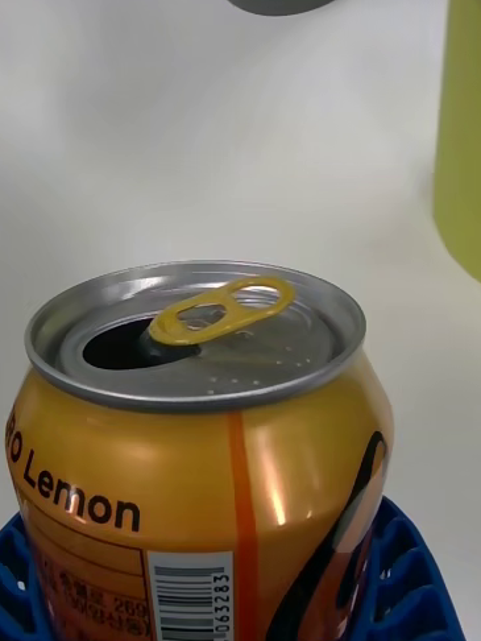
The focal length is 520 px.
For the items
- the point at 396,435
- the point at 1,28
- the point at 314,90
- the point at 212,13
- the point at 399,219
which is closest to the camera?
the point at 396,435

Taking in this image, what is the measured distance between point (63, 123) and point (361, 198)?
0.298 metres

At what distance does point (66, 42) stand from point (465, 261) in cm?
44.9

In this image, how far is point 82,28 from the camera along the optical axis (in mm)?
529

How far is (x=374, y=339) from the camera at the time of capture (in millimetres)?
377

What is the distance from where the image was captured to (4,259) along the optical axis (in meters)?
0.462

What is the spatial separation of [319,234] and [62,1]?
15.78 inches

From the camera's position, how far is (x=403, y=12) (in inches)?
17.38

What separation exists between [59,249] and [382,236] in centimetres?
27.3

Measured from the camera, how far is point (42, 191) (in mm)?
477

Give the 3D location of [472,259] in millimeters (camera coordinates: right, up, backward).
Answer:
(155, 41, -355)

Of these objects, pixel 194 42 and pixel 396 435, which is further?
pixel 194 42

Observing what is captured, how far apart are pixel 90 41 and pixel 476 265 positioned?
43.2 centimetres

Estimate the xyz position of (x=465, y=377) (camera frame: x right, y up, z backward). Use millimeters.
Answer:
(151, -39, -357)

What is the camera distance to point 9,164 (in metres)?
0.495

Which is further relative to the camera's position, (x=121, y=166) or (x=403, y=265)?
(x=121, y=166)

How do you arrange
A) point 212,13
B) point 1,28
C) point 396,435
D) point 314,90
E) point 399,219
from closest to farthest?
point 396,435 → point 399,219 → point 314,90 → point 212,13 → point 1,28

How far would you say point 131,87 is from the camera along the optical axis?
492mm

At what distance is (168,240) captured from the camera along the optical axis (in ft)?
1.427

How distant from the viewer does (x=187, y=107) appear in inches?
18.54

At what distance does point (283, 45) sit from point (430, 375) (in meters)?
0.314

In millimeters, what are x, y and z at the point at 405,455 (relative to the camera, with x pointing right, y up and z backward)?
(109, -90, -351)
